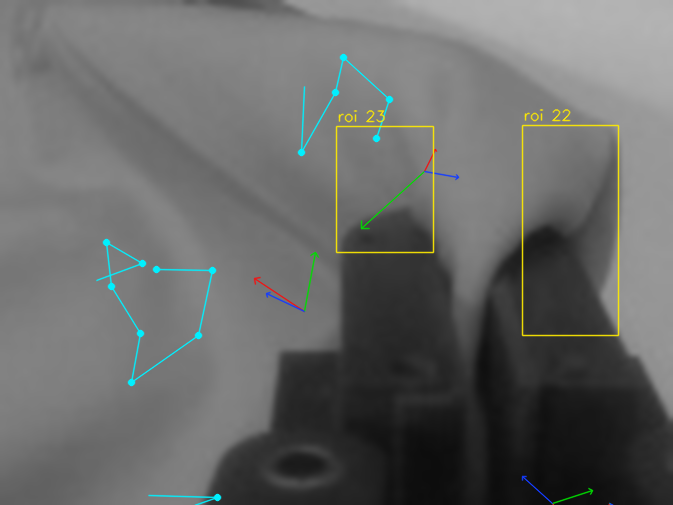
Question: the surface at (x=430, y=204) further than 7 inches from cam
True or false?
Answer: False.

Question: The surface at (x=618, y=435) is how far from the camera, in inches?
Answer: 3.0

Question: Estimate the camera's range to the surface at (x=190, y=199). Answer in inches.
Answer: 6.6

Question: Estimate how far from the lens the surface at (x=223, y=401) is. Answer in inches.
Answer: 6.2

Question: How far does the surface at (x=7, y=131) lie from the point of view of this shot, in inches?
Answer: 7.4

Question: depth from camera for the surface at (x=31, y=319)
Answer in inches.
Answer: 6.8

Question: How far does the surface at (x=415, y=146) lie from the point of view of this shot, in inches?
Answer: 4.8

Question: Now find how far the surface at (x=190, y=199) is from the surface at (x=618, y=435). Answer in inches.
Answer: 4.1

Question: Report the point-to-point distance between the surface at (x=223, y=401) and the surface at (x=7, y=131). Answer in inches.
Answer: 2.7

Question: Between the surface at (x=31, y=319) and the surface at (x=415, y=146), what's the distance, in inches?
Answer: 3.2

